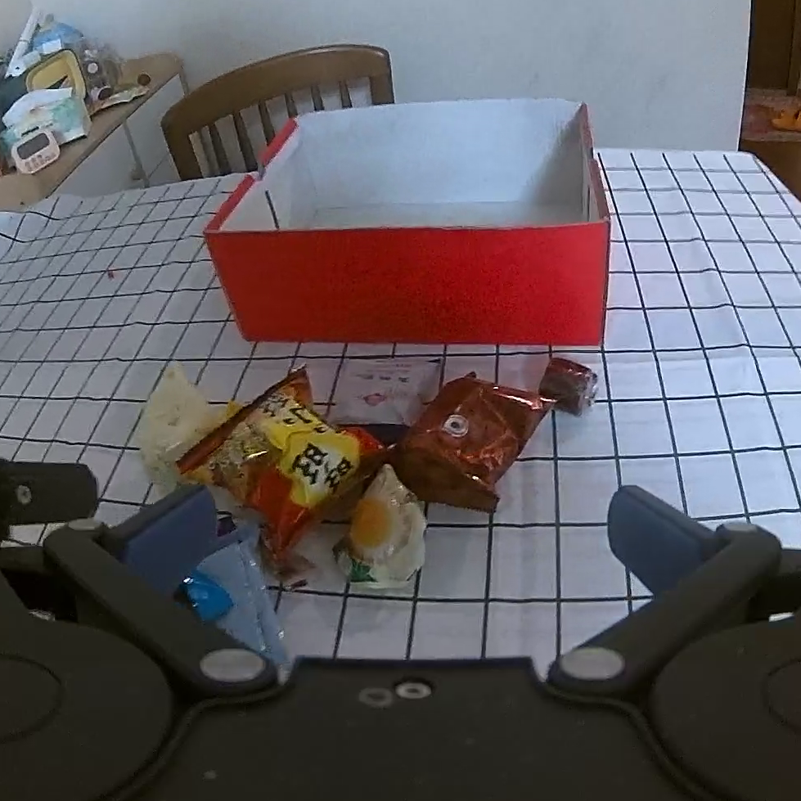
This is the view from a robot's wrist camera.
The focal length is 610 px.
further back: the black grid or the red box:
the red box
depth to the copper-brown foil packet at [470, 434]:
330 mm
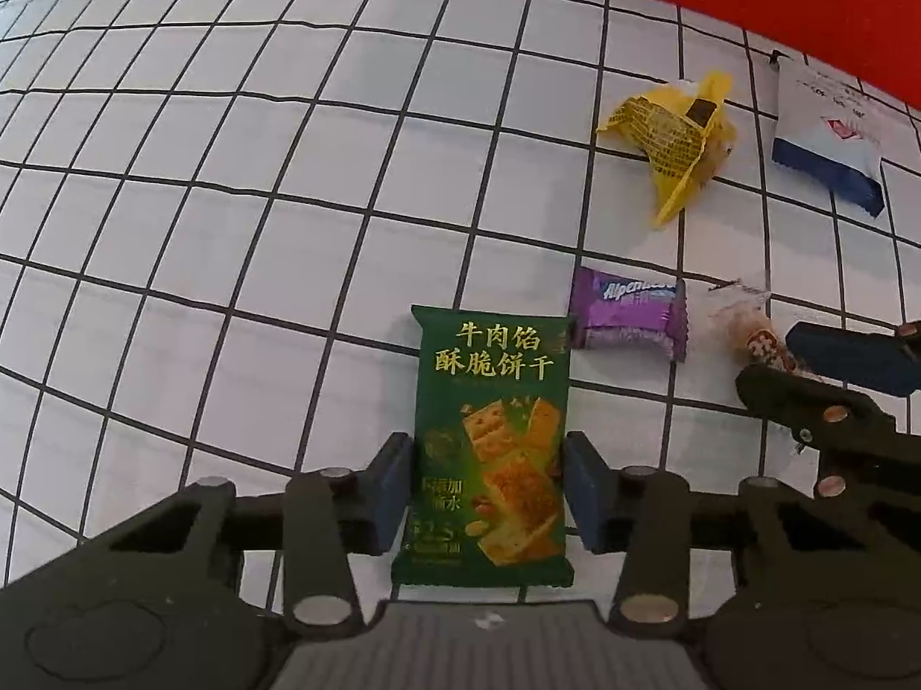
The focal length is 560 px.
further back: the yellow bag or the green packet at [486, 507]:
the yellow bag
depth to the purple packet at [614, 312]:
183 mm
